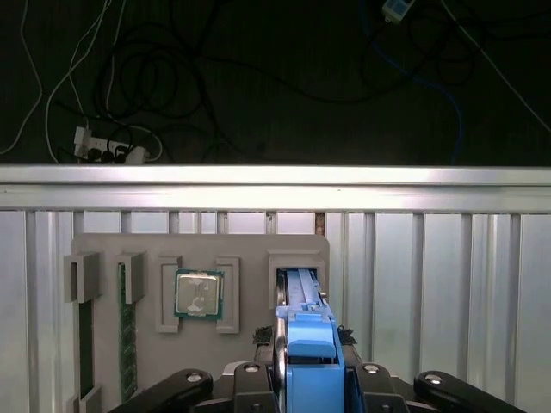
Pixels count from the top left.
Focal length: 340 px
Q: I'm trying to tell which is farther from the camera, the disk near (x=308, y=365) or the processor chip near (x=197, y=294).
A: The processor chip
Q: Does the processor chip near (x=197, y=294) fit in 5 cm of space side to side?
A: Yes
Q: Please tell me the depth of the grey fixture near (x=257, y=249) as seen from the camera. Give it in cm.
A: 27.0 cm
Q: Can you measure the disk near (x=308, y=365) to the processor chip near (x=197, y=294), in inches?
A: 6.0 in
